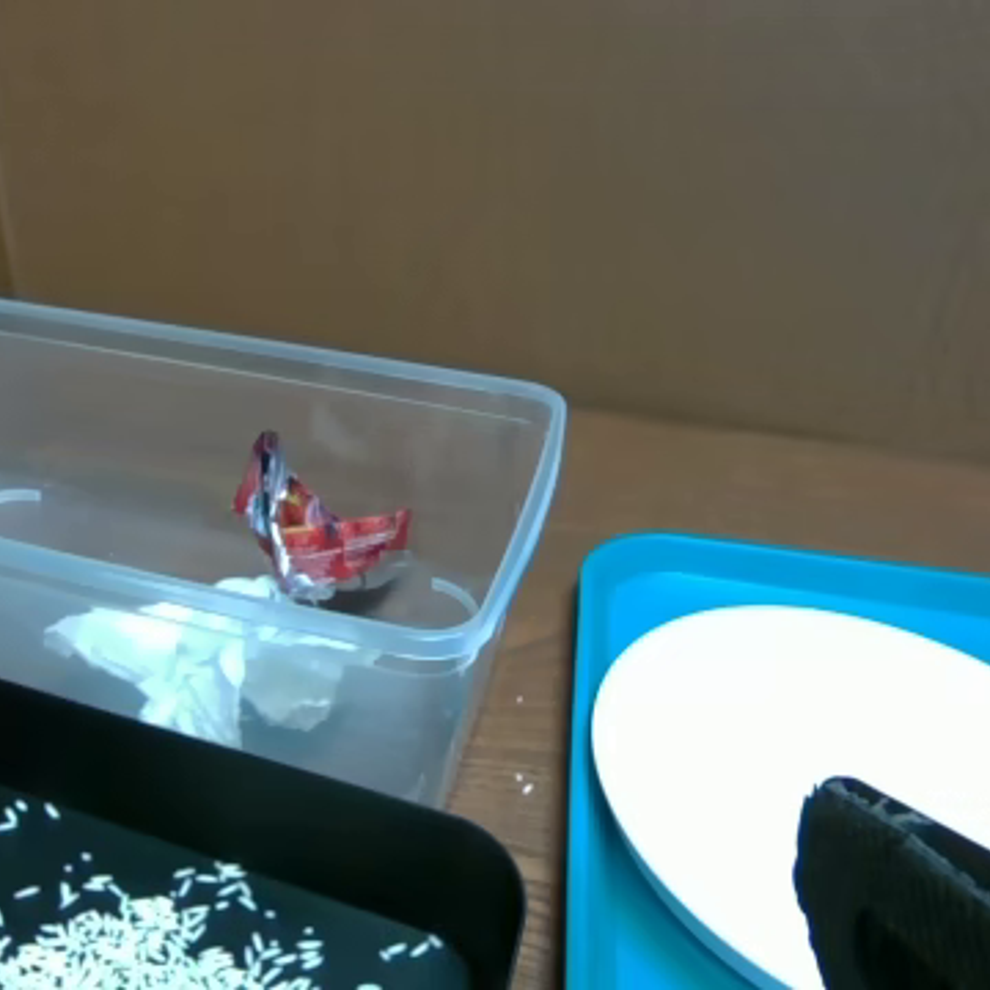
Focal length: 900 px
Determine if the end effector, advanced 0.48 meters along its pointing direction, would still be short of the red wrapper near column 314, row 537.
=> No.
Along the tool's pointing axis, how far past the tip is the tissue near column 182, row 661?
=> 0.151 meters.
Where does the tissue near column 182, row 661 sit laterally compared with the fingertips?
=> 0.059 meters to the left.
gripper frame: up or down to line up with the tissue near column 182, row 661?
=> Down.
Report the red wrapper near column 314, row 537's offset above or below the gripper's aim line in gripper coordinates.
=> 0.089 meters down.
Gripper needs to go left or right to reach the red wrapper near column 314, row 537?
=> Left.
